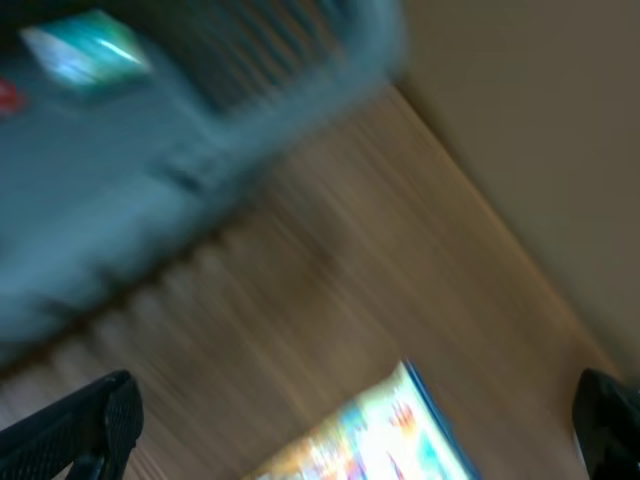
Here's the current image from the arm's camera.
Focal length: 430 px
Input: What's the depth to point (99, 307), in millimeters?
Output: Close to 421 millimetres.
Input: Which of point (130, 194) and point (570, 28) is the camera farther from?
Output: Point (570, 28) is further away.
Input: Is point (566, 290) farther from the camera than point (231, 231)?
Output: Yes.
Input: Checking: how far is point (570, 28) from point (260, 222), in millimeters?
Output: Looks like 375 millimetres.
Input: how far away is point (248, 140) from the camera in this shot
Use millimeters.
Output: Point (248, 140) sits about 201 millimetres away.
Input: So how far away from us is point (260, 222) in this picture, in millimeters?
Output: Depth: 490 millimetres.
